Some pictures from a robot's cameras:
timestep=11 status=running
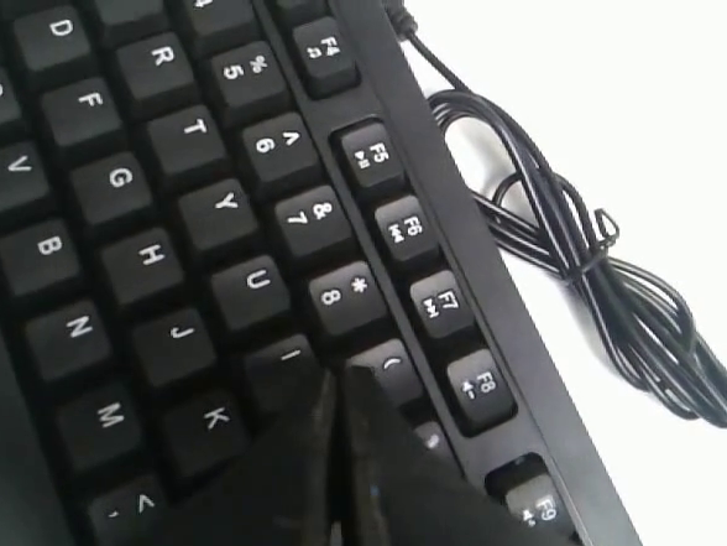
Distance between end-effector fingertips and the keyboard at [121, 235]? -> My estimate: 64 millimetres.
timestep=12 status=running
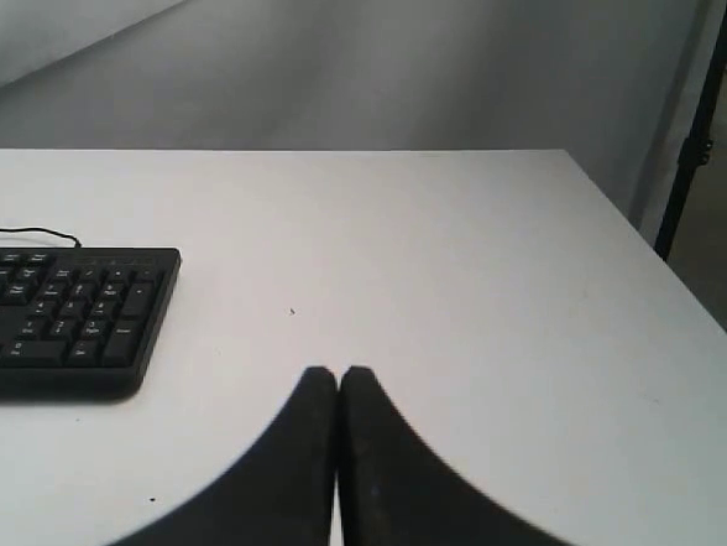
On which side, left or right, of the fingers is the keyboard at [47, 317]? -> For the keyboard at [47, 317], it's left.
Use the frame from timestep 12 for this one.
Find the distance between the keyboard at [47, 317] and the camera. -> That's 389 millimetres.
